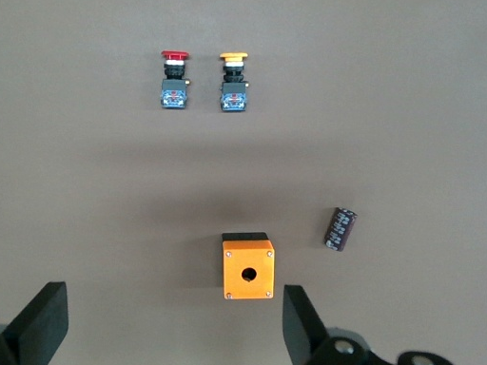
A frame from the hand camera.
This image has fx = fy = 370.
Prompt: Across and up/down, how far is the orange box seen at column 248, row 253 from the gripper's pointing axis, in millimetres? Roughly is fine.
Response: Go 79 mm right and 115 mm down.

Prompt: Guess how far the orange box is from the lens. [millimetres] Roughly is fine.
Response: Close to 525 mm.

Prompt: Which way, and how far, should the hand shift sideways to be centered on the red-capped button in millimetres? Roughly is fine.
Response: My estimate is 31 mm left.

